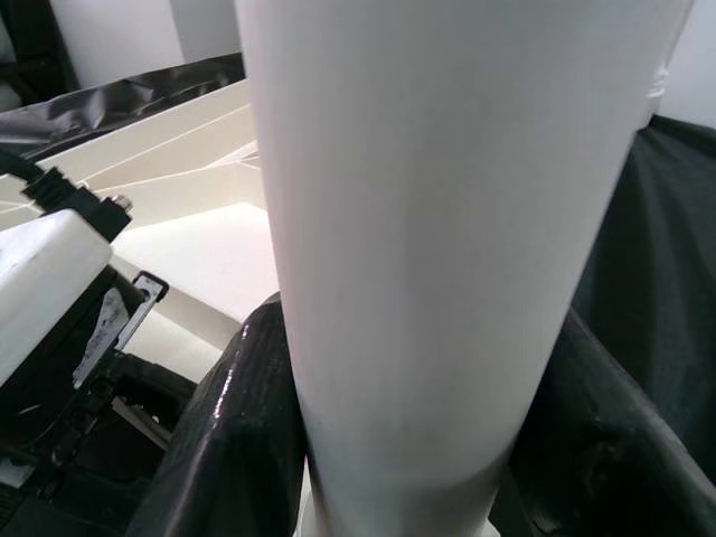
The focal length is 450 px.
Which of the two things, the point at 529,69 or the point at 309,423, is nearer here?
the point at 529,69

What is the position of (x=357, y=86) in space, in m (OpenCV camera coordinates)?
(0.000, -0.017, 0.045)

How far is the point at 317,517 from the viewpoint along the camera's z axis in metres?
0.078

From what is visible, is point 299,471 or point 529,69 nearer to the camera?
point 529,69

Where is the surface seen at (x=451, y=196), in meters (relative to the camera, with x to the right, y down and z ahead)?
(0.010, -0.007, 0.048)

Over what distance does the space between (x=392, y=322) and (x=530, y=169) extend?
22mm

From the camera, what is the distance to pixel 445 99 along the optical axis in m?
0.044

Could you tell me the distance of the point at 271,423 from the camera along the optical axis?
5.4 centimetres

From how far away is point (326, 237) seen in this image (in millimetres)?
51

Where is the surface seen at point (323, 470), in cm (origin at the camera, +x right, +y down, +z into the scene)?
(-0.5, 3.1, 6.6)

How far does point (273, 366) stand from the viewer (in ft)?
0.198

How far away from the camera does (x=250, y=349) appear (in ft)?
0.206

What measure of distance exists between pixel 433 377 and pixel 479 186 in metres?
0.022

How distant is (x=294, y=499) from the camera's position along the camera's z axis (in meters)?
0.063

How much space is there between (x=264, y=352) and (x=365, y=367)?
1.6 cm

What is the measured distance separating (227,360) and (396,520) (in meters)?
0.034

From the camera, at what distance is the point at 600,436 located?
2.14 inches

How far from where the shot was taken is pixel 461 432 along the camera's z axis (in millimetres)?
56

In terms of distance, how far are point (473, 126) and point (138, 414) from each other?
152mm
